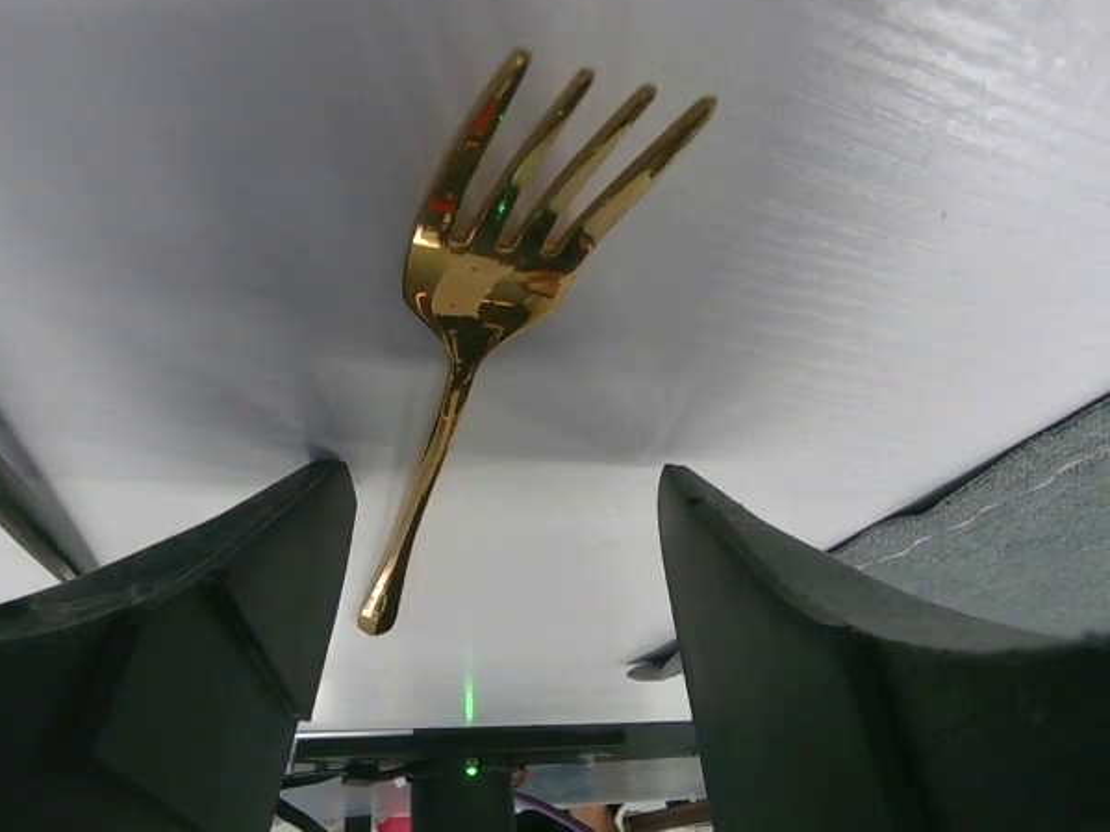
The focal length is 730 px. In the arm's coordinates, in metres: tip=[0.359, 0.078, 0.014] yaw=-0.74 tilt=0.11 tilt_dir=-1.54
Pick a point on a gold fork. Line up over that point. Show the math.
Gold fork: pixel (482, 280)
Going straight down, the gripper lands at: (502, 461)
Offset right in the picture ≈ -0.001 m
Offset up in the picture ≈ 0.057 m
Picture right, in the arm's axes = (cos(yaw), sin(yaw)) = (cos(-0.74), sin(-0.74)) = (0.738, -0.674)
Picture up, in the arm's axes = (-sin(yaw), cos(yaw)) = (0.674, 0.738)
Move = offset right × picture right + offset up × picture up = -0.001 × (0.738, -0.674) + 0.057 × (0.674, 0.738) = (0.038, 0.043) m
Goal = tip + move = (0.359, 0.078) + (0.038, 0.043) = (0.397, 0.121) m
Length of the move = √(0.038² + 0.043²) = 0.057 m
Lined up to begin with (within 0.02 m)? 0.057 ≥ 0.02, so no
